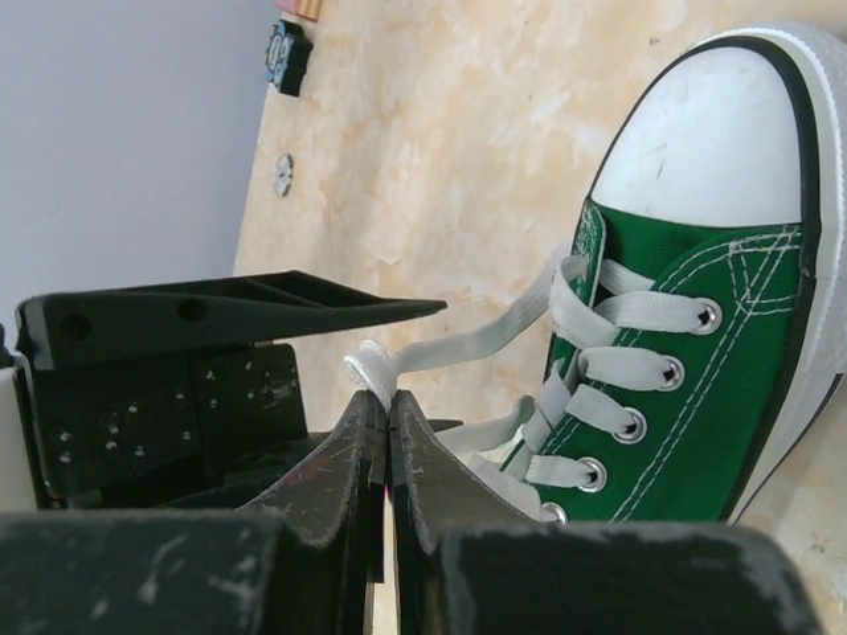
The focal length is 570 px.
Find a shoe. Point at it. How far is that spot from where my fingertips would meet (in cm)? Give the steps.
Where the fingertips would meet: pixel (387, 400), depth ~ 14.9 cm
Shoe: pixel (712, 296), depth ~ 14.5 cm
Ahead = object depth - fingertip depth = 14.5 - 14.9 = -0.4 cm
Right of the fingertips ~ 8.3 cm
Down from the fingertips ~ -2.7 cm
Straight-line distance = sqrt(ahead**2 + right**2 + down**2) = sqrt((-0.4)**2 + 8.3**2 + (-2.7)**2) = 8.7 cm
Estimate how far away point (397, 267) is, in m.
0.360
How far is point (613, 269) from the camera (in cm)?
17.5
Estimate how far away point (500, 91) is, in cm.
28.6
